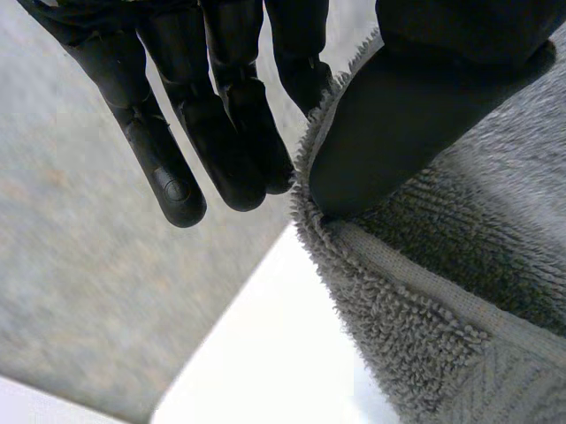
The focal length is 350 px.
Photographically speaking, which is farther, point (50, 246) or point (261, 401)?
point (50, 246)

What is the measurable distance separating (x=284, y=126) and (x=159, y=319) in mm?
466

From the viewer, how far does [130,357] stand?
0.670 m

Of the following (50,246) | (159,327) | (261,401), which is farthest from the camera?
(159,327)

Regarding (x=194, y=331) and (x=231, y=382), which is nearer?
(x=231, y=382)

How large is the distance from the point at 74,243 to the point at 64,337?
0.570 ft

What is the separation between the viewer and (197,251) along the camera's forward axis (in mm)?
694

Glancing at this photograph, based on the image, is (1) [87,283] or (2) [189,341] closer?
(1) [87,283]

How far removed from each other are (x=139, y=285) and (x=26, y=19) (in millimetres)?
466

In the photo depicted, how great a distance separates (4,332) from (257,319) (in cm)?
42.3

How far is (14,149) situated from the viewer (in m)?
0.542

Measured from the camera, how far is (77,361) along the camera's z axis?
63.0cm

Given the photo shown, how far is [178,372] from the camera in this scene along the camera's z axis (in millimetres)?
716

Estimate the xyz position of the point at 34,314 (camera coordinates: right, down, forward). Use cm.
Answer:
(-42.7, 17.0, 59.0)

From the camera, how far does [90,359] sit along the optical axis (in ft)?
2.098

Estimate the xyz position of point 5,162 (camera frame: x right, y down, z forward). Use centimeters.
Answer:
(-43.7, -8.2, 54.0)

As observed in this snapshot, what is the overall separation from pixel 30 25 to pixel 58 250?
0.357m

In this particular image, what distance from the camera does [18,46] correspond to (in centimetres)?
52.3

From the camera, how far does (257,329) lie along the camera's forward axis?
0.619 metres

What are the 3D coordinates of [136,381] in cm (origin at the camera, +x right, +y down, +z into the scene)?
(-29.2, 33.0, 68.3)

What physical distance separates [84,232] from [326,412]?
1.598 feet

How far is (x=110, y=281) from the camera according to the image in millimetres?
633

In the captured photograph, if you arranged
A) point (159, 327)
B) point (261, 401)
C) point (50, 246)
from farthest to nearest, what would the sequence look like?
point (159, 327)
point (50, 246)
point (261, 401)
